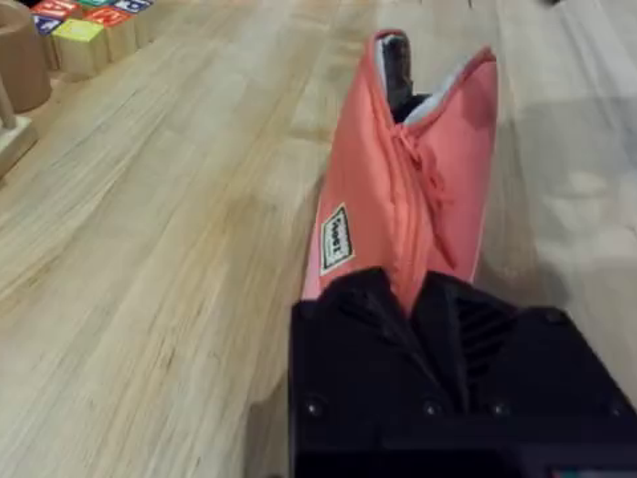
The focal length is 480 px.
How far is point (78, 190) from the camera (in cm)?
30.1
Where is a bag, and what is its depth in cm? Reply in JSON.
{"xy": [404, 173], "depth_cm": 21.2}
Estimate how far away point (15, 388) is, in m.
0.215
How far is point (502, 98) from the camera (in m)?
0.442
